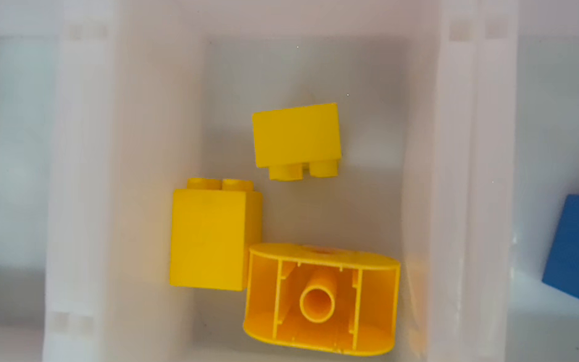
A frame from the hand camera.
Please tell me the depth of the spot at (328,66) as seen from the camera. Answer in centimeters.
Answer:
20.0
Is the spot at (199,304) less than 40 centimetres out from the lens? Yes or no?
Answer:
Yes
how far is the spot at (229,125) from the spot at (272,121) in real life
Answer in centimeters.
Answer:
5.7
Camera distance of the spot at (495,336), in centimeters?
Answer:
11.2
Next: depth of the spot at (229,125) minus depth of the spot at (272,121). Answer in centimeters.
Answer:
5.2
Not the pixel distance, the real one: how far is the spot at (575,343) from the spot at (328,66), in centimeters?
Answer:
16.1
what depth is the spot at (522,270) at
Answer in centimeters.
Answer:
18.2
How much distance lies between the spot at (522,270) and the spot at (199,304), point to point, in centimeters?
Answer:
15.2
